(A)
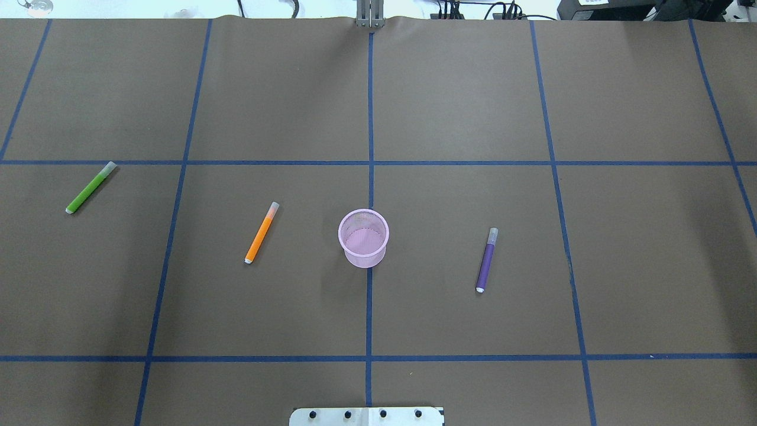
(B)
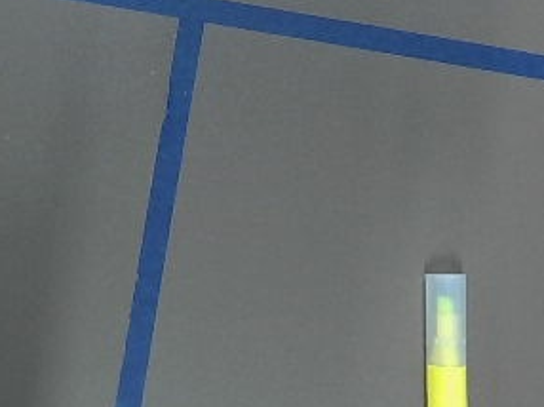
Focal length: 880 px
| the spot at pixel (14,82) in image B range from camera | 339 mm. |
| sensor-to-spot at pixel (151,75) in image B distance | 345 mm. |
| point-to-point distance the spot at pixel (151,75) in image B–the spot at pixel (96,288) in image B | 87 mm. |
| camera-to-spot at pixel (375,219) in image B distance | 354 mm. |
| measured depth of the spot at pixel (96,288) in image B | 339 mm. |
